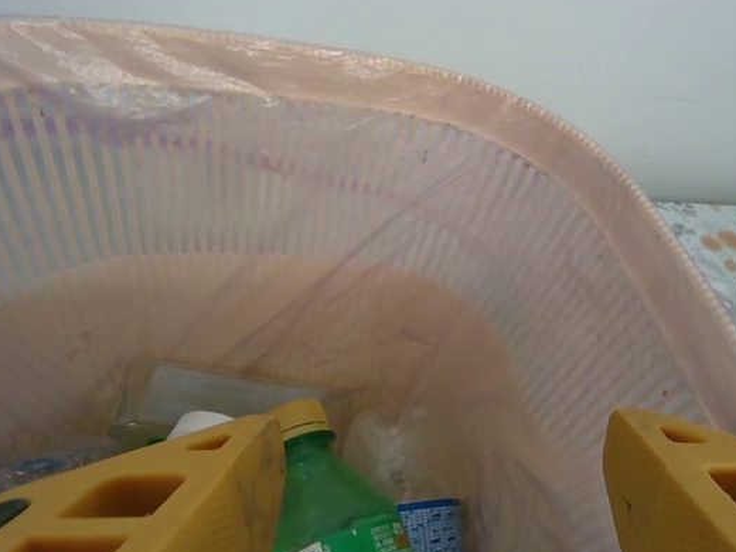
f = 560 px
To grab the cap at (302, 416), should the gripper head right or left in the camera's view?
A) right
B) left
B
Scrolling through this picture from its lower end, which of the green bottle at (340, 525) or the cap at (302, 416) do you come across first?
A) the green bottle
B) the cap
A
